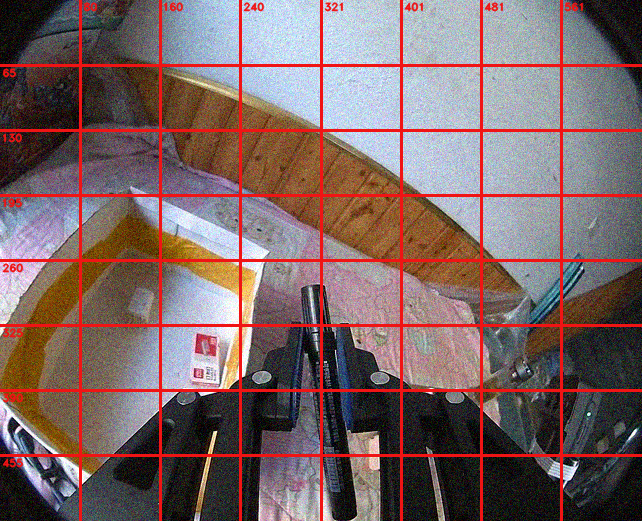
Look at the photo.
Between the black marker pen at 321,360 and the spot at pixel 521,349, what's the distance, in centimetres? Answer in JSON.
{"result_cm": 119.3}
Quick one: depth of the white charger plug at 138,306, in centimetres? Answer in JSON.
{"result_cm": 25.8}
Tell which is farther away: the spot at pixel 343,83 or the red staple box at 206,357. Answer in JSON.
{"result": "spot at pixel 343,83"}
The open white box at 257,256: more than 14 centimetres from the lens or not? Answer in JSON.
{"result": true}
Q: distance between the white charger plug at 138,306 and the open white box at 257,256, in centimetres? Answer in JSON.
{"result_cm": 17.7}
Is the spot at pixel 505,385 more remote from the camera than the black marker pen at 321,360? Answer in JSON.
{"result": true}
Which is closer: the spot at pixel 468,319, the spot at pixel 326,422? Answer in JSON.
{"result": "spot at pixel 326,422"}
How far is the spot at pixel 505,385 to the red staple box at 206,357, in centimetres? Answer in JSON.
{"result_cm": 67.0}
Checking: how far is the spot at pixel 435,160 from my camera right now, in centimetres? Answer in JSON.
{"result_cm": 53.0}
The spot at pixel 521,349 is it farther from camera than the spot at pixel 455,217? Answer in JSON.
{"result": true}
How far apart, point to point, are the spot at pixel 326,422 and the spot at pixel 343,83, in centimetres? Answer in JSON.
{"result_cm": 57.5}
